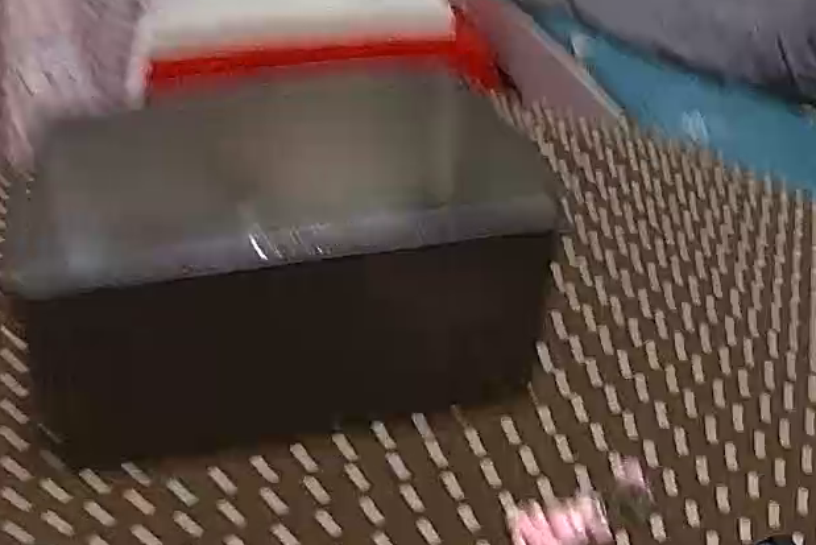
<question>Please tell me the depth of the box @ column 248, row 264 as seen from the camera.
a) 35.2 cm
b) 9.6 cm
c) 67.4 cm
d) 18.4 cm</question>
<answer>d</answer>
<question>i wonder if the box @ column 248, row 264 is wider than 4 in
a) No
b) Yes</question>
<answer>b</answer>
